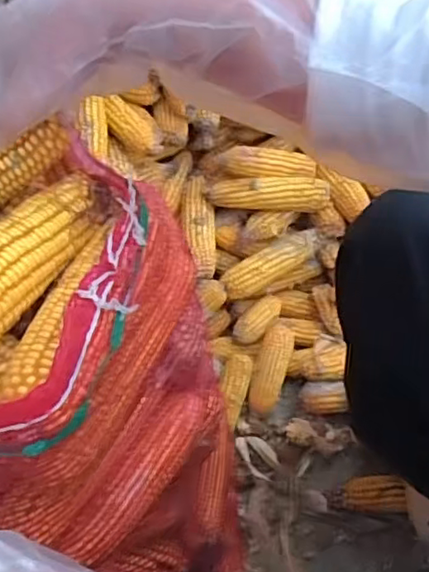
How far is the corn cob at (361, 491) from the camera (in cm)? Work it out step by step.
Opposite edges: (326, 494), (405, 493)
Actual span ≈ 11.2 cm
Apparent span = √((405 − 326)² + (494 − 493)²) = 79 px
Focal length ≈ 600 px
Distance from the camera = focal length × actual span / apparent span = 600 × 11.2 / 79 = 85.1 cm
